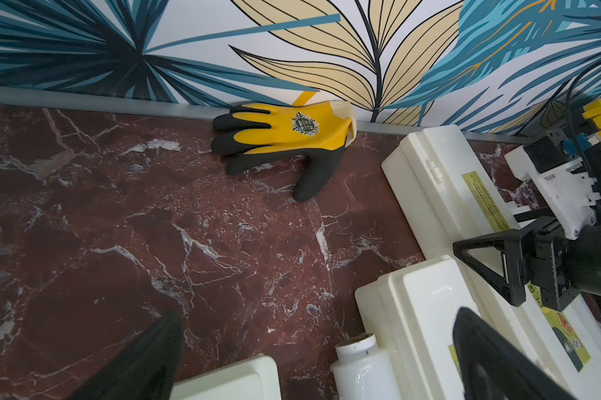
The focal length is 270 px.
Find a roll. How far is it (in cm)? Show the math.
Pixel: (367, 379)
Endpoints: (336, 383), (392, 370)
Apparent size = √((392 − 336)² + (383 − 370)²) = 57 px
Actual size ≈ 5.0 cm
Distance from the camera = focal length × actual size / apparent size = 270 × 5.0 / 57 = 23.7 cm
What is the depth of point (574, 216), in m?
0.256
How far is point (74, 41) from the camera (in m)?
0.274
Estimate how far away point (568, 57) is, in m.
0.481
